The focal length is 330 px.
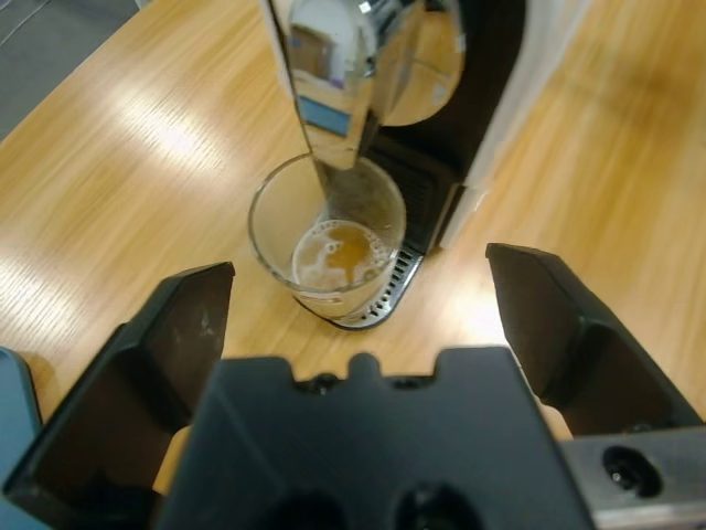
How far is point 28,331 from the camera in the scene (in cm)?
24.9

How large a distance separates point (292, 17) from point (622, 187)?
0.994ft

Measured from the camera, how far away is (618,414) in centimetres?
6.9

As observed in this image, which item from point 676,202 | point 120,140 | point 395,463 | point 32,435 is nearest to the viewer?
point 395,463

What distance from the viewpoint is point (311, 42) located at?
0.278ft

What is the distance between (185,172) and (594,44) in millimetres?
412

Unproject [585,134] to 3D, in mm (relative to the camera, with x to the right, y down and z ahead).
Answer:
(198, -134, 287)

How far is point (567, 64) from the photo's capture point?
31.1 cm

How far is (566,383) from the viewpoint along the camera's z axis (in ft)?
0.270

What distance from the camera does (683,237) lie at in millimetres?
257

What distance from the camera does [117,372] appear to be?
6.8cm

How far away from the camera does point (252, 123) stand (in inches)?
11.79

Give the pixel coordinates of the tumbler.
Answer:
(329,248)

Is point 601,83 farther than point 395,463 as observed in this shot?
Yes

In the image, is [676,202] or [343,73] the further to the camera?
[676,202]

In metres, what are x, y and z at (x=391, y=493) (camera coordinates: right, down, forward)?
(0.004, 0.026, 0.040)

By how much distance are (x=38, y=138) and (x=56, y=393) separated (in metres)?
0.245

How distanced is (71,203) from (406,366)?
31.5cm
